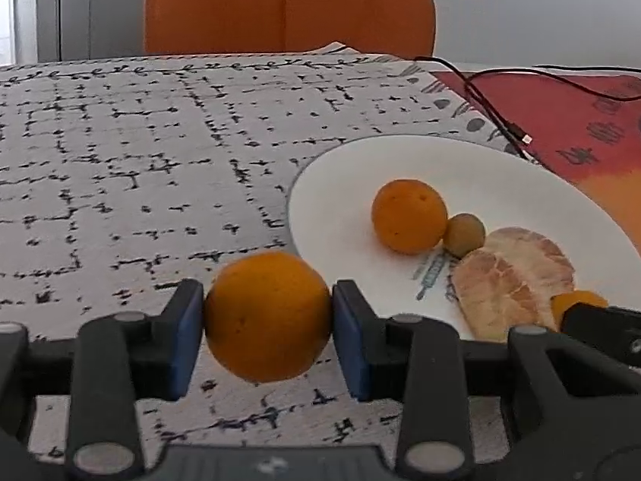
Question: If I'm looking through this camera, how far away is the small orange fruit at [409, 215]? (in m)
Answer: 0.296 m

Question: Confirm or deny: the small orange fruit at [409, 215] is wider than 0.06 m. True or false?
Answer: false

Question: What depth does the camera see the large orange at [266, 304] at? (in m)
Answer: 0.134 m

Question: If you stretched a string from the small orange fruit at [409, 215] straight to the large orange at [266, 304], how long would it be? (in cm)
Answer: 17.9 cm

